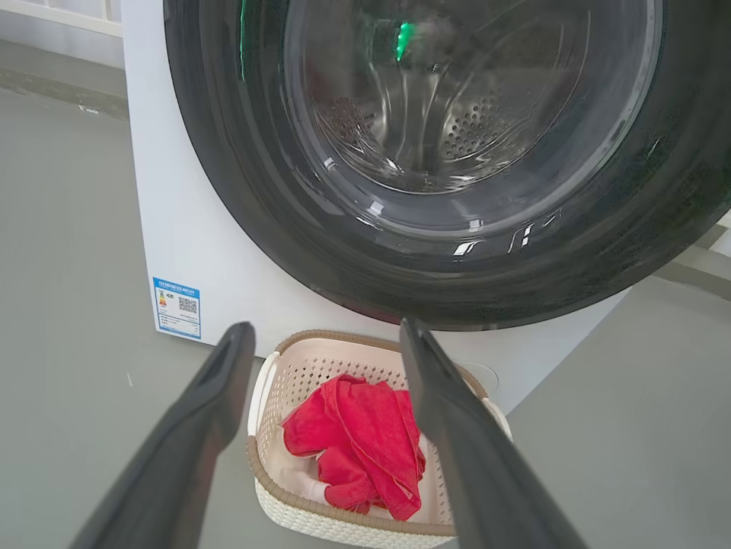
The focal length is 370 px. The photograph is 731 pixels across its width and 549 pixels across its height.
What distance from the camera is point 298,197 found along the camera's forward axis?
0.376 metres

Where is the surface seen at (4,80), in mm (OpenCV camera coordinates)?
(-1035, -559, 933)

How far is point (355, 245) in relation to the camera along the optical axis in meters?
0.408

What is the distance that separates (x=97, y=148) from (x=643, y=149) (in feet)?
3.595

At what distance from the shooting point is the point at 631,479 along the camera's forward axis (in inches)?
24.69

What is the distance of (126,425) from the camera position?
462mm

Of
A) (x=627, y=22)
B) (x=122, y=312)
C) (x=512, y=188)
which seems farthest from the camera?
(x=122, y=312)

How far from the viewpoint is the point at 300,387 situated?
20.86 inches

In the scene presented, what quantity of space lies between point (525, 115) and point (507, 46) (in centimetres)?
6.6

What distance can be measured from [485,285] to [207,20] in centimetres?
36.3

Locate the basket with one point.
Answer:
(279, 473)

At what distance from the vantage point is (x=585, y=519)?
546mm

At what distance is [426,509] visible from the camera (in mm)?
467

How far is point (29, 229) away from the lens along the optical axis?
2.129 ft

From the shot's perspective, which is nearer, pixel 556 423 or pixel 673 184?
pixel 673 184

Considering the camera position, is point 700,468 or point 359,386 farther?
point 700,468

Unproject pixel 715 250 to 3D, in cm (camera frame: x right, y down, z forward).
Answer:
(138.8, -9.6, 150.3)

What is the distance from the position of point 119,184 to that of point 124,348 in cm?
45.9
